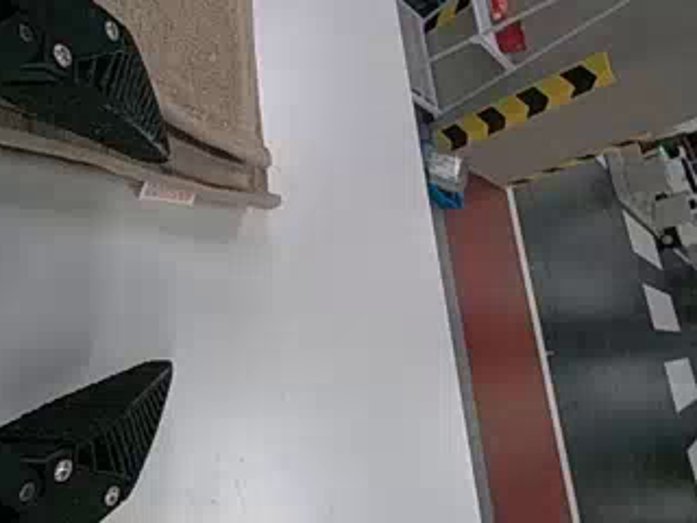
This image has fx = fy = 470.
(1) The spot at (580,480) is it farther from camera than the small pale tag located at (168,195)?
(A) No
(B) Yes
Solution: (B)
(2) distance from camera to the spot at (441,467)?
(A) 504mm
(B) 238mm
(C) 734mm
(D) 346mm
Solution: (D)
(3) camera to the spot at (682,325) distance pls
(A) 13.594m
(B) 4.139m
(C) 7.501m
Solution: (C)
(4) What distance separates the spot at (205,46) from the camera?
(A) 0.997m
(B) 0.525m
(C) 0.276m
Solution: (C)
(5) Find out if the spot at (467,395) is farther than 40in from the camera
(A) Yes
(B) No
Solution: (A)
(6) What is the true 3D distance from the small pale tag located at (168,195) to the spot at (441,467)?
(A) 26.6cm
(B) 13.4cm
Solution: (A)
